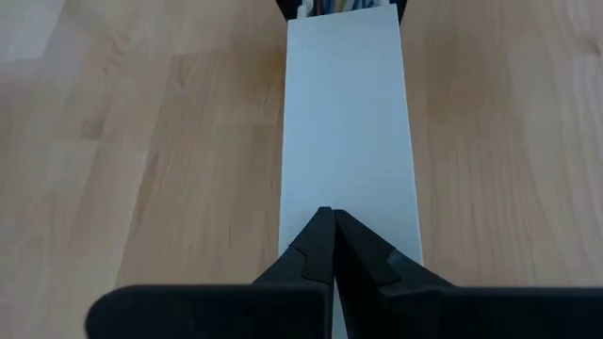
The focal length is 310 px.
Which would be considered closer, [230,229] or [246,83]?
[230,229]

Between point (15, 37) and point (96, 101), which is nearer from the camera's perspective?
point (96, 101)

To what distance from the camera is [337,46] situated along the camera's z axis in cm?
13.8

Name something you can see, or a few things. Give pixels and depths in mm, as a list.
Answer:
- cover (344,112): 127 mm

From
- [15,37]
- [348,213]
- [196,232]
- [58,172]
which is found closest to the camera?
[348,213]

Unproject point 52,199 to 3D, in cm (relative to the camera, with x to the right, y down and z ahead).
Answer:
(-18.6, 2.1, 22.4)

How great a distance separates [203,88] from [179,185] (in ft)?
0.266

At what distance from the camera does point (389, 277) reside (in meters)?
0.061

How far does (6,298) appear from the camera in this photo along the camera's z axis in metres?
0.200

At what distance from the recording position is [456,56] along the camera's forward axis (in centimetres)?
20.4

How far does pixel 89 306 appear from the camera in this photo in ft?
0.610

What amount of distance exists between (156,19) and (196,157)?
0.528 feet

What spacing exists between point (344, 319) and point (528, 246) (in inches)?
4.51

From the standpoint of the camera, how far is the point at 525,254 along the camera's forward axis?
5.90 inches

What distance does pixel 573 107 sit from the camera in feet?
0.569

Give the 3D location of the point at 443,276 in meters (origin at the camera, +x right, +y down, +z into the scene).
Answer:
(0.071, 0.053, 0.154)

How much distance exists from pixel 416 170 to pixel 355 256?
11.9cm

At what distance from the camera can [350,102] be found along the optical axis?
128mm
